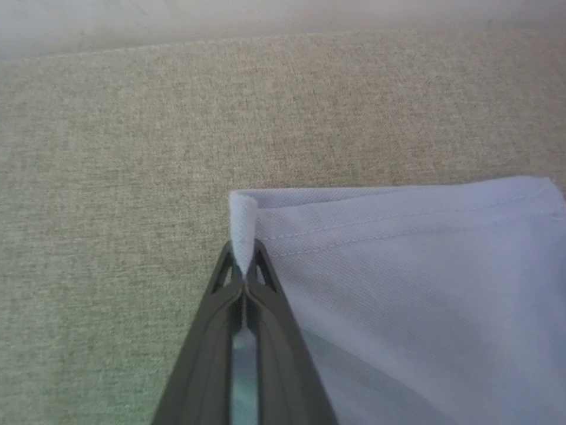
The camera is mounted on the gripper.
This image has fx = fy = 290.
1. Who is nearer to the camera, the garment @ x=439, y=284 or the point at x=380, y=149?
The garment @ x=439, y=284.
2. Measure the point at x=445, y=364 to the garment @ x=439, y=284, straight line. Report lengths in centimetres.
Looks like 2.9 centimetres.
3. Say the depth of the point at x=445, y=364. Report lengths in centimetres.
Close to 11.1 centimetres.
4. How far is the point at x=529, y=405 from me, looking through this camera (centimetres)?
Roughly 10.9 centimetres from the viewpoint.
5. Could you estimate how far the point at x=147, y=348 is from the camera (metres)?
It's 0.108 metres away.
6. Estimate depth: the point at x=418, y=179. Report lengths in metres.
I'd estimate 0.137 metres.
